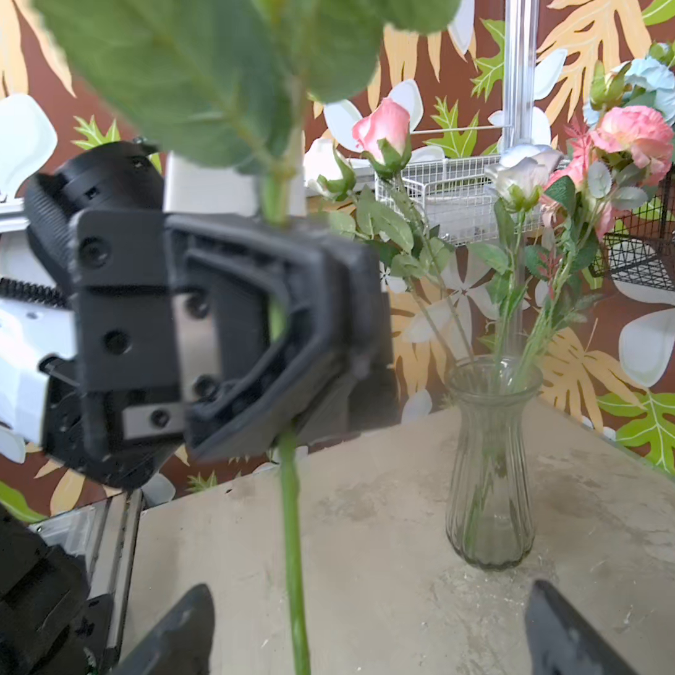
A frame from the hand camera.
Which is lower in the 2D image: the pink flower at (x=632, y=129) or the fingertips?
the fingertips
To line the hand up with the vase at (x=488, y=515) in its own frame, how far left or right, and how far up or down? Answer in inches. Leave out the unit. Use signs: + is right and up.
[5.1, -10.1]
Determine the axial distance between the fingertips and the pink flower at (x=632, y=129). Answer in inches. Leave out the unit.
12.7
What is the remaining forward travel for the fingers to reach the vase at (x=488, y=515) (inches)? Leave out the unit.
11.1
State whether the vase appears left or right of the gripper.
right
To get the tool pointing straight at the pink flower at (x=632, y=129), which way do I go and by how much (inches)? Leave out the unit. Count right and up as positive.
[8.3, 3.9]
